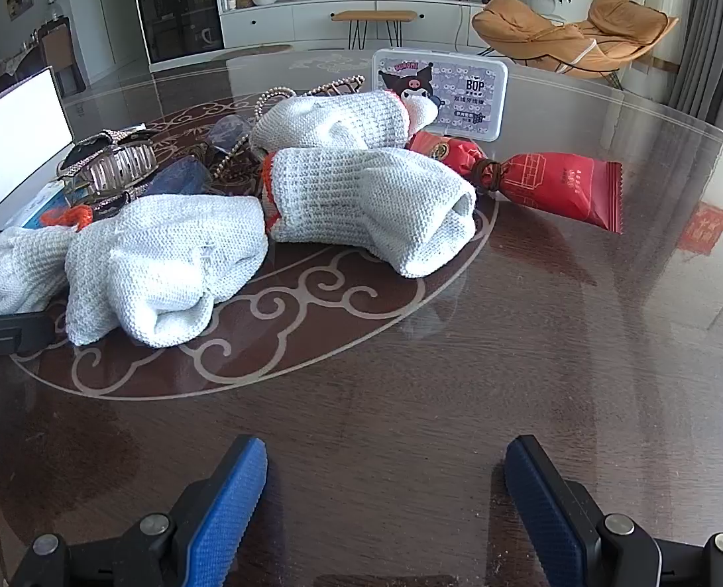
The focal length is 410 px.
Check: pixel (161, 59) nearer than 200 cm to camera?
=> No.
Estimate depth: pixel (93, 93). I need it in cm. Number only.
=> 59.5
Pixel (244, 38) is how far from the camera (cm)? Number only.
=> 266.9
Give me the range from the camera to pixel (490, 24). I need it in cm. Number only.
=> 149.2
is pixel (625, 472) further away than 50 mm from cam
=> Yes.
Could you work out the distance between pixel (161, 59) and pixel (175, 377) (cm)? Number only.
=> 394.2
